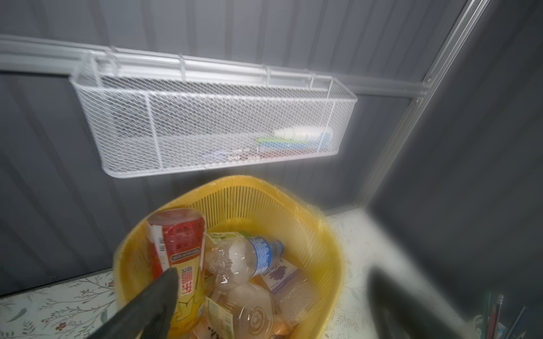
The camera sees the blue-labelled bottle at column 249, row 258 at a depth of twenty-nine centimetres.
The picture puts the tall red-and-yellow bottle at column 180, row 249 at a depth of twenty-three centimetres.
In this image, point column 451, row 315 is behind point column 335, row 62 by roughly eleven centimetres.
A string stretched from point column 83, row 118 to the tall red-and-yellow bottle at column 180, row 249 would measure twenty-six centimetres.
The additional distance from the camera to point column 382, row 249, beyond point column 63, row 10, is forty-two centimetres.
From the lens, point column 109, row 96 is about nineteen centimetres away.
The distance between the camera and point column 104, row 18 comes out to twenty-five centimetres.
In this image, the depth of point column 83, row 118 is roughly thirty centimetres.
